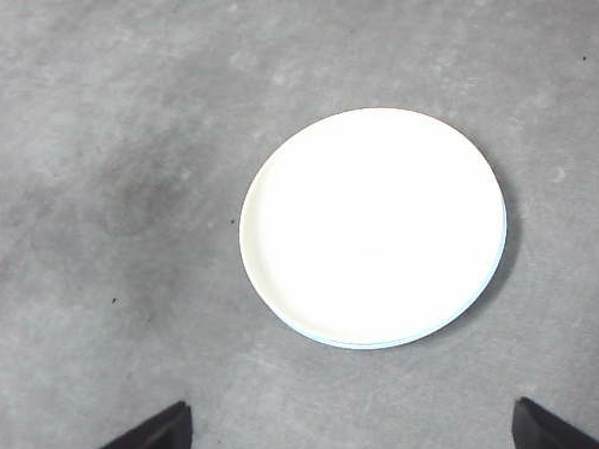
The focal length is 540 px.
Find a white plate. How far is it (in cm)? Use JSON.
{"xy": [374, 226], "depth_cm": 44.4}
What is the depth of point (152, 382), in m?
0.429
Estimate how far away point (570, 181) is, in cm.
43.0
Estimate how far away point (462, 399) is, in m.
0.373
